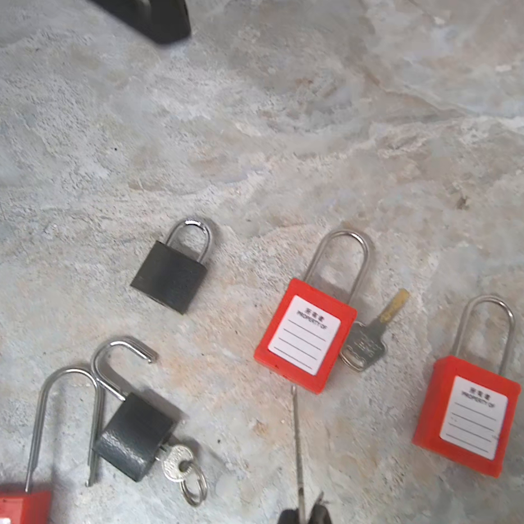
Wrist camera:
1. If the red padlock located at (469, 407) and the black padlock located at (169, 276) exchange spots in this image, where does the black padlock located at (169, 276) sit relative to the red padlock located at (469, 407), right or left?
right
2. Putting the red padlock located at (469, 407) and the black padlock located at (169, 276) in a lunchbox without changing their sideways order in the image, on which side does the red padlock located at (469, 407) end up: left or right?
right
